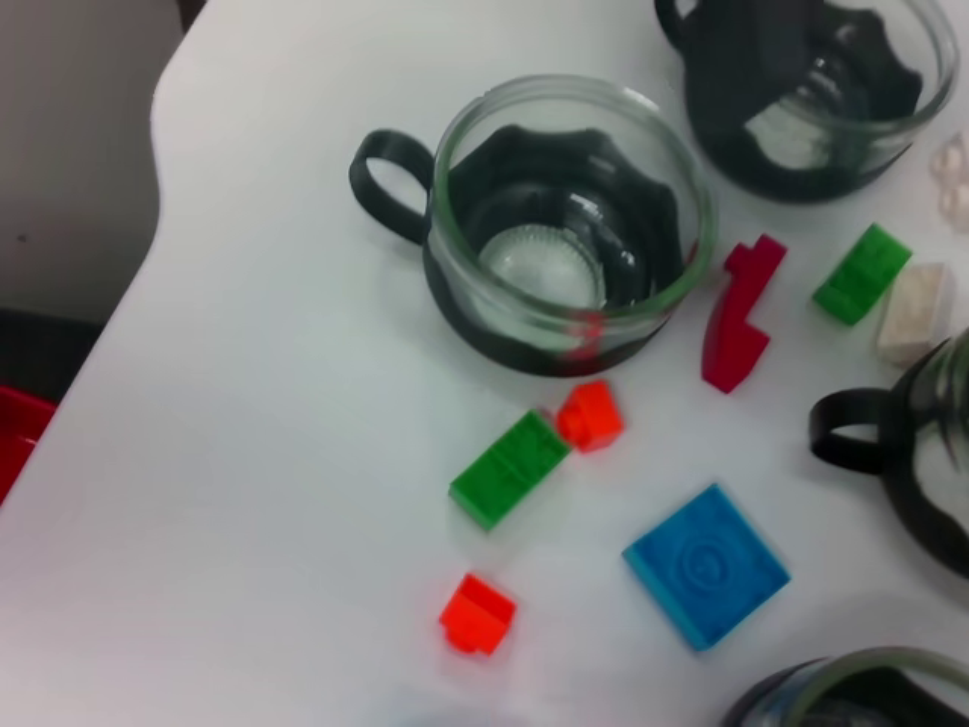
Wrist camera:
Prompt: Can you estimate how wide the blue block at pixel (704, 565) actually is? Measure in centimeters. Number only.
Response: 3.4

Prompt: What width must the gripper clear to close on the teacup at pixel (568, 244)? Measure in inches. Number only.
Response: 3.1

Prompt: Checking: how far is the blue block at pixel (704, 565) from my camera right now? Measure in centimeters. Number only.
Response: 24.6

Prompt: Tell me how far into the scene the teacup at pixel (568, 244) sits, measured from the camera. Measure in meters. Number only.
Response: 0.283

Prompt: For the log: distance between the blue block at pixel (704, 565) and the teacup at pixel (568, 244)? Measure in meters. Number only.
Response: 0.104

